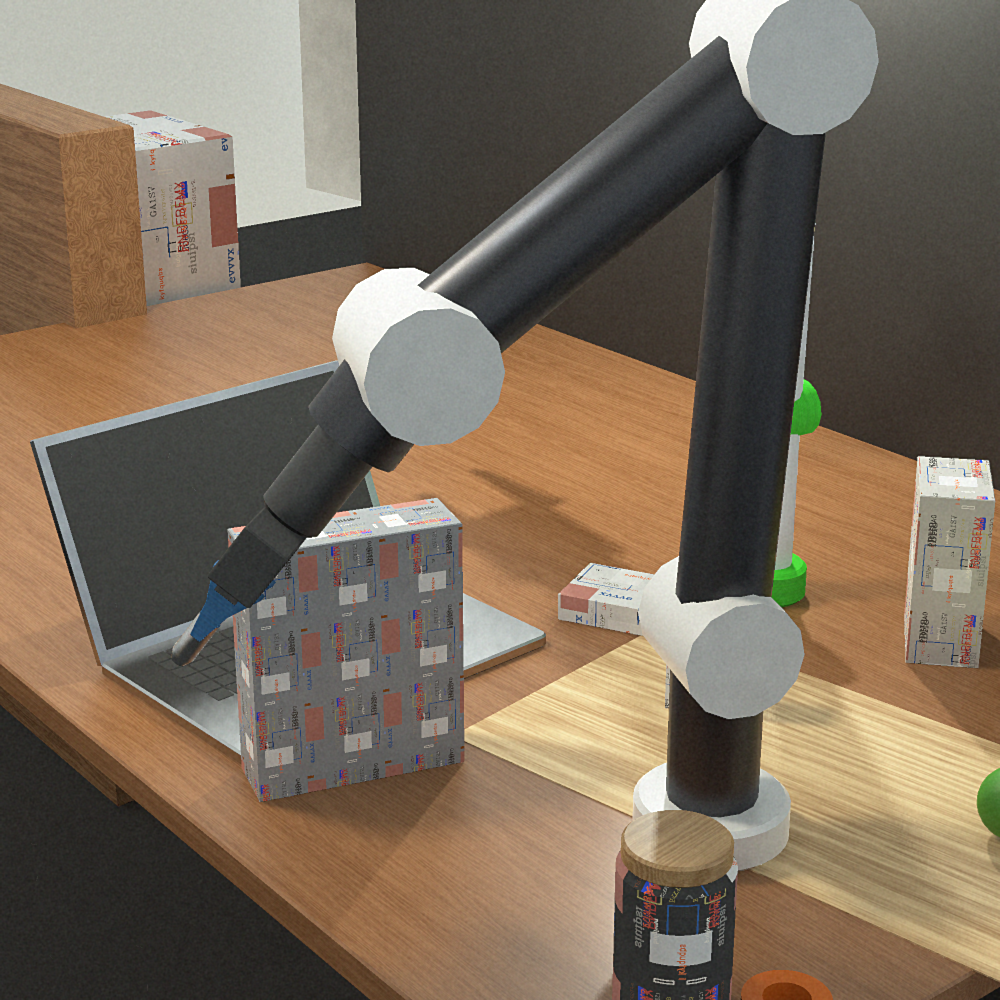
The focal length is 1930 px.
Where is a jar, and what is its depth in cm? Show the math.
Location: (674, 908)
Opposite edges: (614, 904), (735, 907)
Apparent span = sqrt((735 - 614)^2 + (907 - 904)^2) = 121 px
True span: about 7.6 cm
Depth = focal length * true span / apparent span = 1930 * 7.6 / 121 = 121.2 cm
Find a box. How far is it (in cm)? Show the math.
Location: (355, 654)
Opposite edges: (235, 656), (462, 643)
Apparent span = sqrt((462 - 235)^2 + (656 - 643)^2) = 227 px
True span: about 17.9 cm
Depth = focal length * true span / apparent span = 1930 * 17.9 / 227 = 152.2 cm
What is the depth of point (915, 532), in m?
1.715
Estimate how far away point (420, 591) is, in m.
1.502
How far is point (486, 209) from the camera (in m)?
2.738
